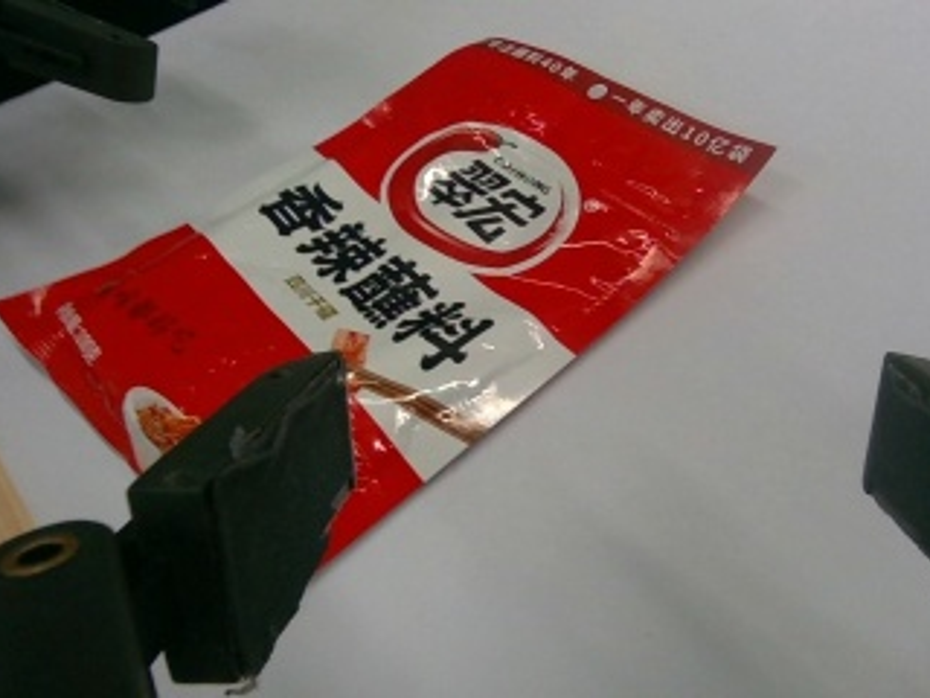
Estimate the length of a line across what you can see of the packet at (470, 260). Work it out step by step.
Physical span ≈ 22.4 cm
Edges: (119, 452), (714, 128)
Span in pixels = sqrt((714 - 119)^2 + (452 - 128)^2) = 677 px
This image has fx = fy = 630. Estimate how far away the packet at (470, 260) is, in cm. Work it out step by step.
Depth = focal length * physical span / span in pixels = 630 * 22.4 / 677 = 20.8 cm
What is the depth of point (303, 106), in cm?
29.1
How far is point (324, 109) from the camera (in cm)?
28.9
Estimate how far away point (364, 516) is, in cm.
17.3
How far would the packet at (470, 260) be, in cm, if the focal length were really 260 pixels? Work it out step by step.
Depth = focal length * physical span / span in pixels = 260 * 22.4 / 677 = 8.6 cm
